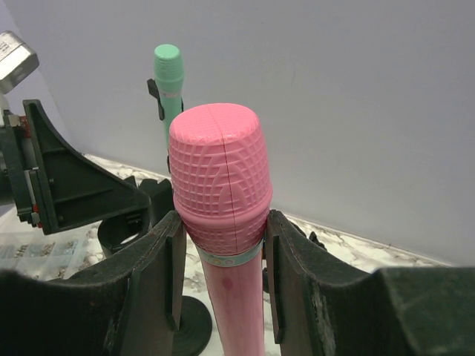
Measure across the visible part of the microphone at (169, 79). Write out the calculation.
True size ~ 13.7 cm
Edge pixels: (169, 44), (169, 127)
Apparent size = 127 - 44 = 83 px
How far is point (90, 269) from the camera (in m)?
0.078
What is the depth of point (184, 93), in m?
0.614
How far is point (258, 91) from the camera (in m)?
0.543
